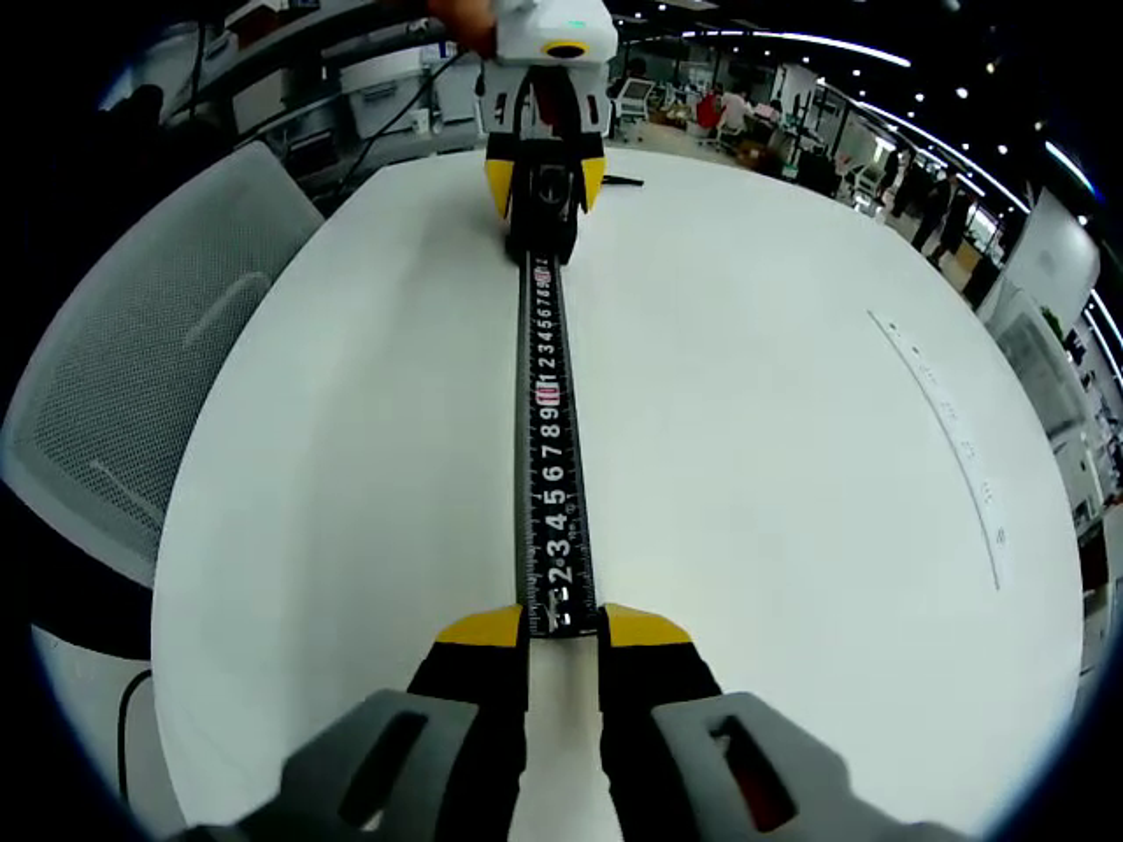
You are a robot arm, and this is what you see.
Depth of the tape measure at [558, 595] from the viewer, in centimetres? About 12 centimetres
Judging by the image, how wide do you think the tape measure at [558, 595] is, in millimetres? About 25 millimetres
